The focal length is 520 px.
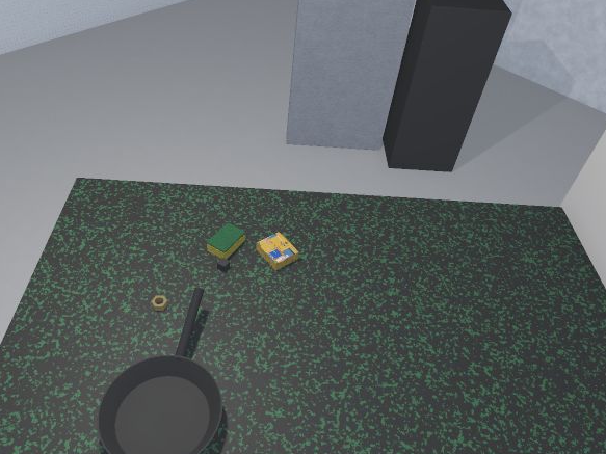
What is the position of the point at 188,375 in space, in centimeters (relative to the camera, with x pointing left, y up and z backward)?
(24.4, -31.6, -110.2)

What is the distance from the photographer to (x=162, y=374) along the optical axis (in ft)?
3.623

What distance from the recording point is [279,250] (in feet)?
4.469

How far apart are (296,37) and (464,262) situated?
1.477 meters

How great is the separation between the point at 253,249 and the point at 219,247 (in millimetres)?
97

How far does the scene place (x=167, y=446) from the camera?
39.53 inches

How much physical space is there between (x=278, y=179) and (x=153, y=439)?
1775 mm

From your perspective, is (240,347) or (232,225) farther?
(232,225)

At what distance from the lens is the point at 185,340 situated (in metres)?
1.120

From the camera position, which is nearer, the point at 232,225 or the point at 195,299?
the point at 195,299

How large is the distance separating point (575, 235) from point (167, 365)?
1.211m

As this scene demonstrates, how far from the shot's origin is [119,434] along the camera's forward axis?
101.0cm

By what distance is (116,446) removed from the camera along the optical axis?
0.985 metres

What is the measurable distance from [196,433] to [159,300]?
34.5 centimetres

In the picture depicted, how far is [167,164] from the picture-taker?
2649 millimetres

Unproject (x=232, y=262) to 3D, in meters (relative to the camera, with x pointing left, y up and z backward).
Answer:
(0.185, -0.092, -1.356)

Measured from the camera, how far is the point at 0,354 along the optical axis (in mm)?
1108

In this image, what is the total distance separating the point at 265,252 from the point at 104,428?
56.3 centimetres

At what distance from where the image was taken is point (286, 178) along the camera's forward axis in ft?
8.732

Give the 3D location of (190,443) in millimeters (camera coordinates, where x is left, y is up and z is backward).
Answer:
(220, -423, -1013)
